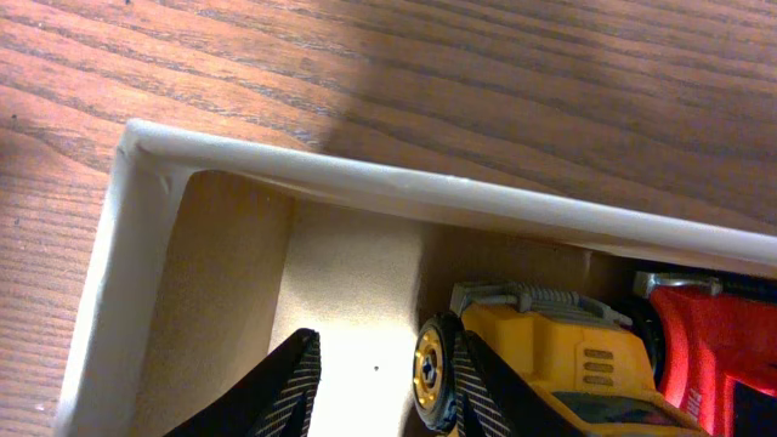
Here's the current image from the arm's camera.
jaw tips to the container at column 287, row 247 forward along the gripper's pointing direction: 6cm
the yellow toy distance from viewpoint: 9cm
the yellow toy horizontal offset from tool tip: right 4cm
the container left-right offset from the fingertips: left 4cm
